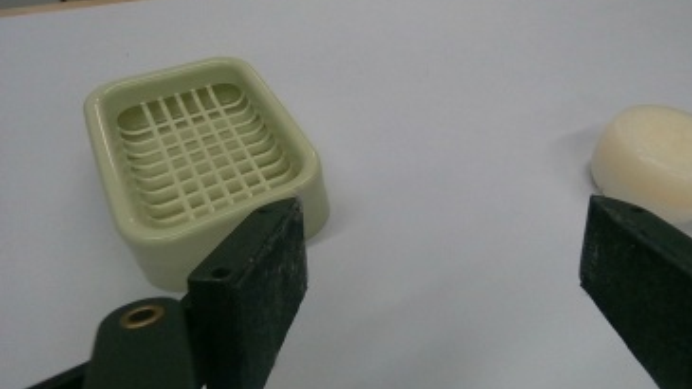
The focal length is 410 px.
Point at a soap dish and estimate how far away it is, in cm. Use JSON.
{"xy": [205, 152], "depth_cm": 20.6}
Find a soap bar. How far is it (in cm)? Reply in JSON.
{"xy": [666, 158], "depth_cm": 19.8}
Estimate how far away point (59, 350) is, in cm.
15.4
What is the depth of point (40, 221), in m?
0.193
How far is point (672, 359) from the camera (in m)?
0.073
